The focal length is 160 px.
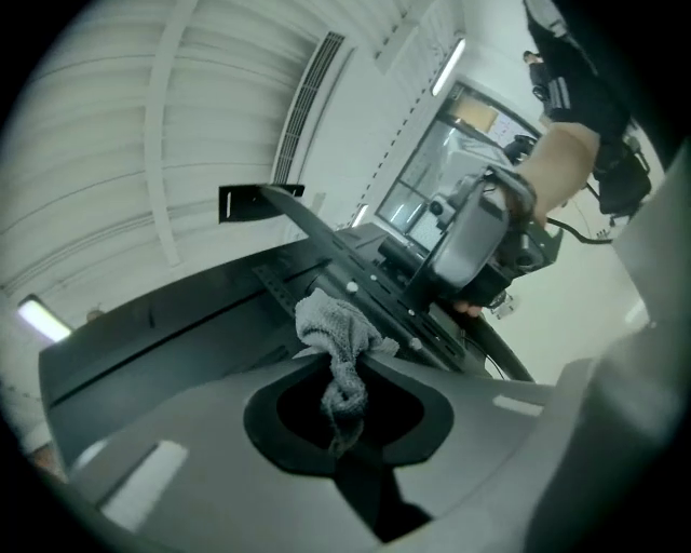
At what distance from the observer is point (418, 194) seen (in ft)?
10.632

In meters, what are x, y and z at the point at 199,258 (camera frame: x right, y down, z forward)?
(-1.538, -0.146, 1.384)

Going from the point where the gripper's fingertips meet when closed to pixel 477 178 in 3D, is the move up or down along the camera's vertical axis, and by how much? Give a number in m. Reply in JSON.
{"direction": "up", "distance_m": 0.134}

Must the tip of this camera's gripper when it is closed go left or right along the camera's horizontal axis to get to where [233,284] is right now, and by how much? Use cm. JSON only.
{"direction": "left", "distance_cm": 21.6}

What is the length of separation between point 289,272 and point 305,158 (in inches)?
55.48

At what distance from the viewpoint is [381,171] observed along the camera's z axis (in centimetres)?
308.9

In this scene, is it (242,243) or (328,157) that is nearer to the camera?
(328,157)

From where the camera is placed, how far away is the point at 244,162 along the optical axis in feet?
3.710

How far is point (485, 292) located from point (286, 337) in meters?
0.258

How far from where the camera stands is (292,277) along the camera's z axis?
34.0 centimetres

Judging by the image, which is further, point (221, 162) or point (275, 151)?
point (275, 151)

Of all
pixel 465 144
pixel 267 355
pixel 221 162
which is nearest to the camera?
pixel 465 144

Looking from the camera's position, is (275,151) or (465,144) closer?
(465,144)

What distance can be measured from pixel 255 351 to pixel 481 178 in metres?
0.320

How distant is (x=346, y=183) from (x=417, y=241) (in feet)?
6.954

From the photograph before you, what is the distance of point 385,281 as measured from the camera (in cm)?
30.0

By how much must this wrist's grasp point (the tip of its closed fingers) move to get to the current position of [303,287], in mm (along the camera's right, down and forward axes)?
(-91, -22, 215)

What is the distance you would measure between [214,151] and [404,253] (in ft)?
4.968

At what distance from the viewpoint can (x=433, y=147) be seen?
270.4cm

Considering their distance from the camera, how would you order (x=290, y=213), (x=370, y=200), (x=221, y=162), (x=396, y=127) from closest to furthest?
(x=290, y=213)
(x=221, y=162)
(x=396, y=127)
(x=370, y=200)

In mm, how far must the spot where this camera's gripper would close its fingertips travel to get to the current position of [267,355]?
161

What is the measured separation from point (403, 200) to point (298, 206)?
374.3cm

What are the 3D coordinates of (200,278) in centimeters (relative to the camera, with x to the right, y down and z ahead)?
(-27.7, 1.1, 25.3)

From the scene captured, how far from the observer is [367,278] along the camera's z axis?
285mm

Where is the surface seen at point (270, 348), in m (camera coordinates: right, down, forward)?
(-0.108, 0.110, 0.212)

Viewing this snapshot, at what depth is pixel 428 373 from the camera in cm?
6.7

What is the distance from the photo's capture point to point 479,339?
0.939 ft
